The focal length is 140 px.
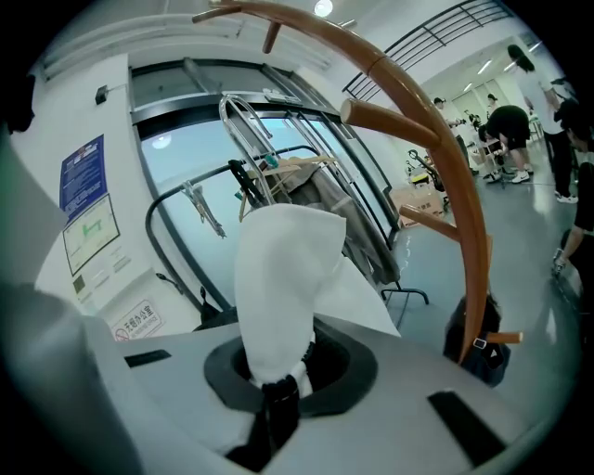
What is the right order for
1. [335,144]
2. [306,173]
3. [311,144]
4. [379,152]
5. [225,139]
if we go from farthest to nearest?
[379,152] > [335,144] > [311,144] > [225,139] > [306,173]

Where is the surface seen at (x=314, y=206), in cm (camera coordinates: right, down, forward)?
(7.6, -15.3, 61.7)

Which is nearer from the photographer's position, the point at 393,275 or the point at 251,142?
the point at 393,275

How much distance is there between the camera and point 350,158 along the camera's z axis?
205.7cm

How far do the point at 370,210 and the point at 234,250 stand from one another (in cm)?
185.5

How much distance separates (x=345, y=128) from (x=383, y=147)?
3.331 ft

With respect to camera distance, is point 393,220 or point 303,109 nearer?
point 303,109

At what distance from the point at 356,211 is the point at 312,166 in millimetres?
265

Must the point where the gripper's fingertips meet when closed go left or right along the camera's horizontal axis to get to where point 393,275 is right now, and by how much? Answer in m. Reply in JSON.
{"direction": "right", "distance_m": 0.480}

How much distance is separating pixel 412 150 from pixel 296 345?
9.682 ft

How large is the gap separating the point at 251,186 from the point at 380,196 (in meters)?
2.33

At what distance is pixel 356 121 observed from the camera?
2.65 inches

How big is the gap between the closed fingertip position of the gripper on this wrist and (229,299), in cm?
76.8

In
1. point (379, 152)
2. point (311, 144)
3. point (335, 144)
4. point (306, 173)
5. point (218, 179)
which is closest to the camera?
point (306, 173)

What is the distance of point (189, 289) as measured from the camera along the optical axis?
0.39 metres

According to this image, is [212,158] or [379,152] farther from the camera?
[379,152]

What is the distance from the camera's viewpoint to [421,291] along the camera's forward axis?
859 mm

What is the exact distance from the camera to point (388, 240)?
75.67 inches

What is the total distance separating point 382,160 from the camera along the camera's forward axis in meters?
2.58

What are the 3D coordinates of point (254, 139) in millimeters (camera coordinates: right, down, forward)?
(-374, -889, 1049)

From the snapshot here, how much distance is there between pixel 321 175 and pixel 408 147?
451.7 centimetres

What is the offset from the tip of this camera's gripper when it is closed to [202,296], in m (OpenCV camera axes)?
(-0.318, 0.139, 0.304)

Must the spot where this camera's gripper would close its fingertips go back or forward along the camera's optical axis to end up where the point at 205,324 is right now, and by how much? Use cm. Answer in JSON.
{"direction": "forward", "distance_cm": 24.8}

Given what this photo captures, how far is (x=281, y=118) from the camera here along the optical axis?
55.05 inches

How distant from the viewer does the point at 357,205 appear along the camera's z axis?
0.55 meters

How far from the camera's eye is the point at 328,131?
1.93 m

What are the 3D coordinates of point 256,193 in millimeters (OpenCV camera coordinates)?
(-172, -199, 563)
